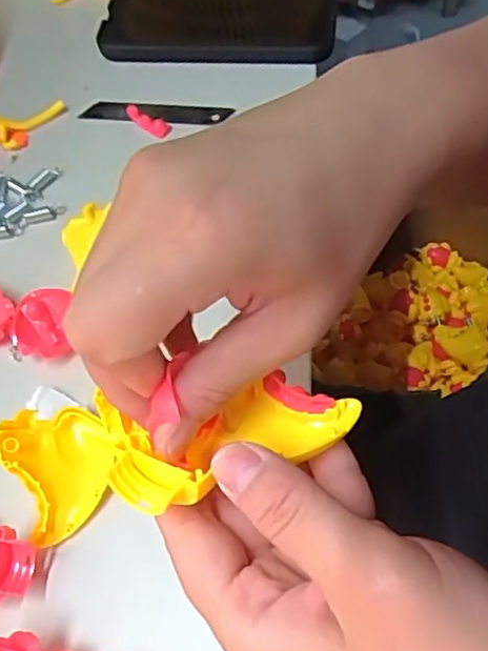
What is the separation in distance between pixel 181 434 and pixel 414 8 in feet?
5.57

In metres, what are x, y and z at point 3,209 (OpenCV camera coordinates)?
(-0.142, -0.067, 0.381)

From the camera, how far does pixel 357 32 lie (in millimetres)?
1638

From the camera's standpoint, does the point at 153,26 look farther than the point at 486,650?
Yes

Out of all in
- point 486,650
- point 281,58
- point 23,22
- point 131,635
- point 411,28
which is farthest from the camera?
point 411,28

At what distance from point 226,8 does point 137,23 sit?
0.247 feet

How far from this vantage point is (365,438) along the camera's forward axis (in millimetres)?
543

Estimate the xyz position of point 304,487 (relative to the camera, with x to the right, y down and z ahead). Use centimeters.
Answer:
(1.7, 4.5, 16.6)

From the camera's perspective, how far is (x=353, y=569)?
0.15 meters

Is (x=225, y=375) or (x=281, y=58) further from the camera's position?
(x=281, y=58)

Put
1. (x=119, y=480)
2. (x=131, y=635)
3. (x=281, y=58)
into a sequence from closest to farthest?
(x=119, y=480) < (x=131, y=635) < (x=281, y=58)

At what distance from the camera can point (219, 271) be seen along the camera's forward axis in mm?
157

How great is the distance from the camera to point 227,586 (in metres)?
0.17

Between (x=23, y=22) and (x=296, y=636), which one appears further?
(x=23, y=22)

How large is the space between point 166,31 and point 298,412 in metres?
0.43

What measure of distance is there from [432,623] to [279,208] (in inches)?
4.31

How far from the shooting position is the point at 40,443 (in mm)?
285

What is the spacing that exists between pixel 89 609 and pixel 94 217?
20.3 cm

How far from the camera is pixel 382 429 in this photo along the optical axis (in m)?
0.55

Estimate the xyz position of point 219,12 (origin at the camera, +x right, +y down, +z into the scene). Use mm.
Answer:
(-18, -240, 509)

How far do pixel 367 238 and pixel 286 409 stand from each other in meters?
0.06

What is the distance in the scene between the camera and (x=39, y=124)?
1.420 ft

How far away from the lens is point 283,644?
0.15 metres
